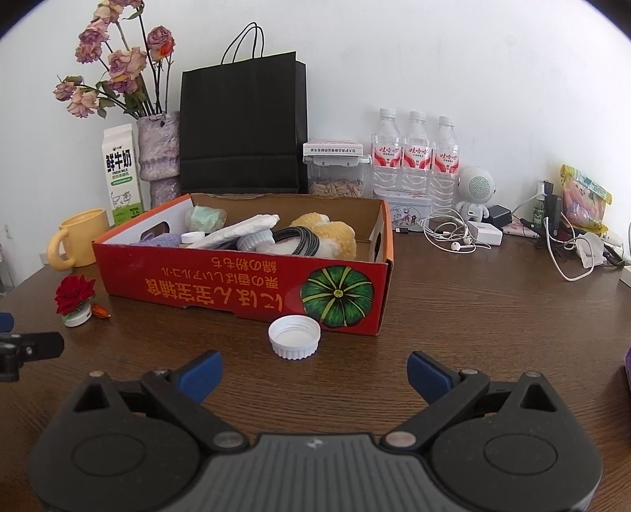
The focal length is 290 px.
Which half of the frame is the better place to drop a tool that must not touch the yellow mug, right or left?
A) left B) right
B
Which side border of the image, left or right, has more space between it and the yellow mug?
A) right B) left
A
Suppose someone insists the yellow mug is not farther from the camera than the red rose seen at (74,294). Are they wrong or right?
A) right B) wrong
B
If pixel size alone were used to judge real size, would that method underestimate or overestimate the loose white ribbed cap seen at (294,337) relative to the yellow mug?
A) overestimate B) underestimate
A
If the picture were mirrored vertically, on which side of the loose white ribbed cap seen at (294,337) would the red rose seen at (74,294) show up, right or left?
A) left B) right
A
